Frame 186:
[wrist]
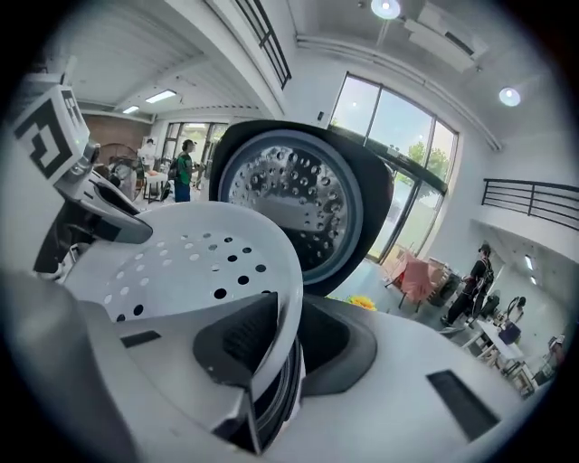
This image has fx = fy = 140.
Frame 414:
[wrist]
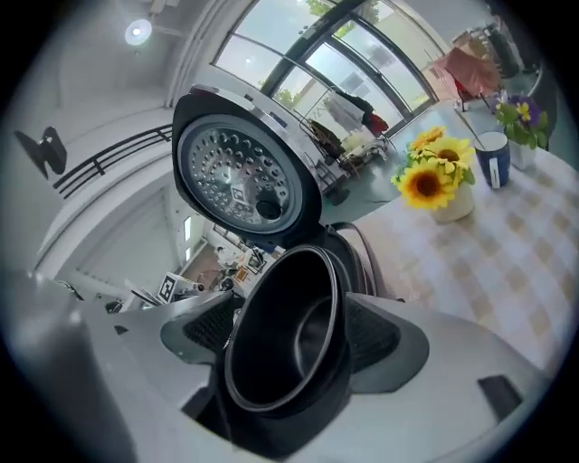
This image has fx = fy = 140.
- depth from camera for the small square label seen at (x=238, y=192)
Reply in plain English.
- The small square label seen at (x=238, y=192) sits about 0.23 m away.
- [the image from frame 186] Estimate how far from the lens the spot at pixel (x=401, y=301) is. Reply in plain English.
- That's 1.77 m.
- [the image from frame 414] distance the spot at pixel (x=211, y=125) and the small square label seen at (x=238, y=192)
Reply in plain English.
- Looks like 0.12 m.
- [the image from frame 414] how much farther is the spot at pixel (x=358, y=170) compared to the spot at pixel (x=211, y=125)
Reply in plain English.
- 2.21 m behind.
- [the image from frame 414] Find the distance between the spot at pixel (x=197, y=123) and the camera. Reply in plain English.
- Somewhere near 0.13 m.
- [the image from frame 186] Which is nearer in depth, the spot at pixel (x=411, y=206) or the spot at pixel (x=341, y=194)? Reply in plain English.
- The spot at pixel (x=341, y=194) sits closer.
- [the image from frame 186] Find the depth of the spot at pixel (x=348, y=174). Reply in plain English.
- Maybe 0.14 m.
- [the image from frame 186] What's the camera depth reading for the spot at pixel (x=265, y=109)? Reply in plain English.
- About 2.10 m.
